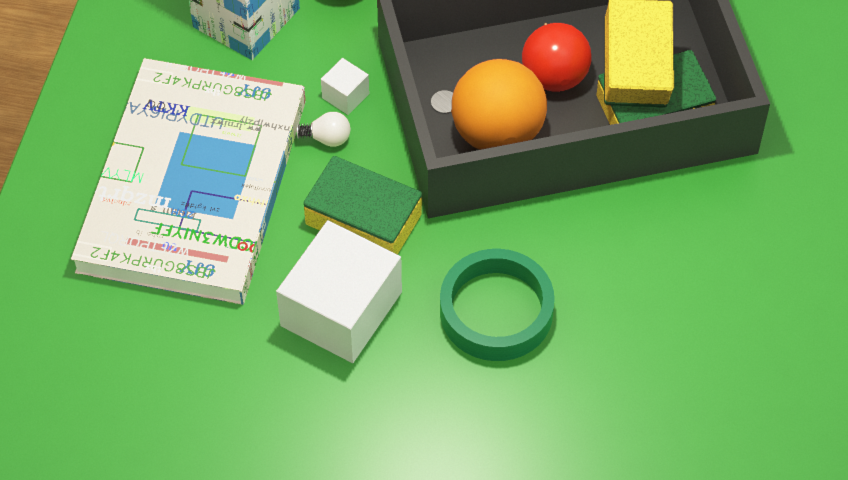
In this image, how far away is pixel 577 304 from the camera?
169.5 cm

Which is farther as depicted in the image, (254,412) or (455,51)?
(455,51)

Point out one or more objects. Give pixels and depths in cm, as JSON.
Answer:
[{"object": "sponge", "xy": [363, 204], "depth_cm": 170.8}, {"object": "book", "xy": [190, 181], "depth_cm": 173.5}]

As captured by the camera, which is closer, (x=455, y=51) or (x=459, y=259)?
(x=459, y=259)

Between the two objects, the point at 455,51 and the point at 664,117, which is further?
the point at 455,51

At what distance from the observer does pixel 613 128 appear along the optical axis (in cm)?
170.1

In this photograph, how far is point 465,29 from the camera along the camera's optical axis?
184.6 centimetres

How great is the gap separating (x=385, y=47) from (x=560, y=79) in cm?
16.1

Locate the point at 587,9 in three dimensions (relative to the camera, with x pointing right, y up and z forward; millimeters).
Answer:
(151, 213, 1861)

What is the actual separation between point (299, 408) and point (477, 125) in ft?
0.95

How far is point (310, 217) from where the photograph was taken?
1723mm

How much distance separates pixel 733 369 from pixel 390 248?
0.30 m

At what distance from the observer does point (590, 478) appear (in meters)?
1.61

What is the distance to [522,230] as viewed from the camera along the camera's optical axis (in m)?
1.74

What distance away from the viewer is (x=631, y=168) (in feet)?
5.74

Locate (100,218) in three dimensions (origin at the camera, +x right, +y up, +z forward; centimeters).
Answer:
(-27.6, 1.8, 171.5)

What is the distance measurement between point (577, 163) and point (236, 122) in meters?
0.30

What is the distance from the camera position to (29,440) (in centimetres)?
162.8
